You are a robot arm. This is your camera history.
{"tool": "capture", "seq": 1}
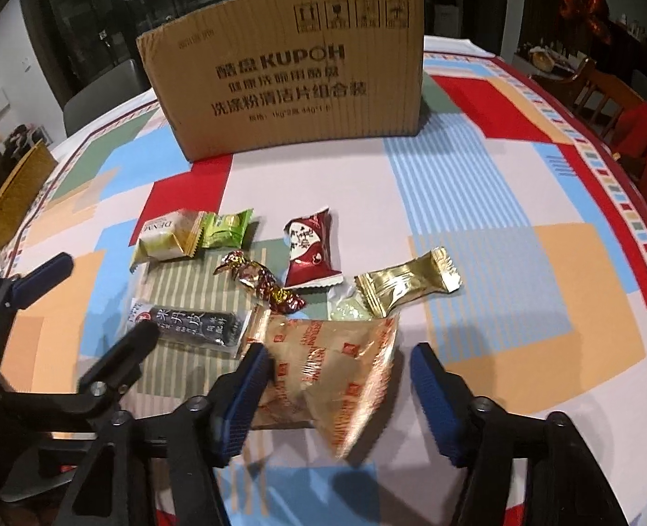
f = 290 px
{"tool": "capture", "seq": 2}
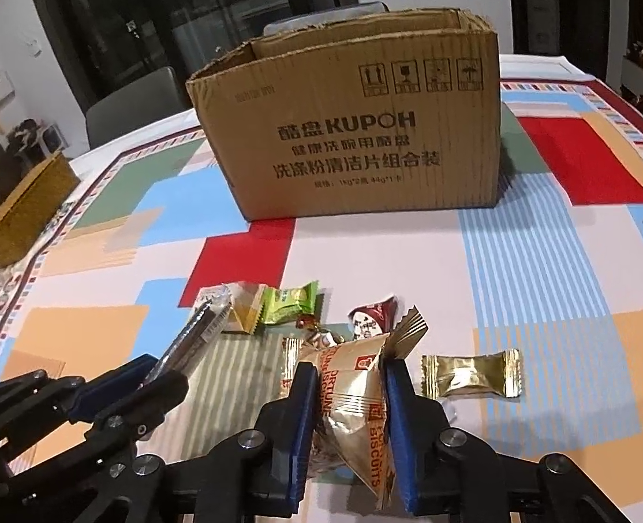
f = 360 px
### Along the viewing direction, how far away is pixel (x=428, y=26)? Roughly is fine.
28 cm.

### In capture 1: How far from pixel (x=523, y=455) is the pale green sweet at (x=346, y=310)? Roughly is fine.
12 cm.

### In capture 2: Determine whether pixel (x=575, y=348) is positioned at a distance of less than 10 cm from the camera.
No.

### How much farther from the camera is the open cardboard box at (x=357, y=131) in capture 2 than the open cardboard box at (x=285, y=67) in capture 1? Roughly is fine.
6 cm.

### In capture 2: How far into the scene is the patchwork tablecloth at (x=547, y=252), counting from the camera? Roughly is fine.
23 cm.

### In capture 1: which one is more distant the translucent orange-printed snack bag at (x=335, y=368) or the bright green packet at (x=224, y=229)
The bright green packet.

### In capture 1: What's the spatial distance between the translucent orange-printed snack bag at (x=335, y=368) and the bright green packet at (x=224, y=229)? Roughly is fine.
13 cm.

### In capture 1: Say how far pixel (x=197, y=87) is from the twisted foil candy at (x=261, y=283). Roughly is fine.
18 cm.

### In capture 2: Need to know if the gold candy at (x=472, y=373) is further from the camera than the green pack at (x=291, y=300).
No.

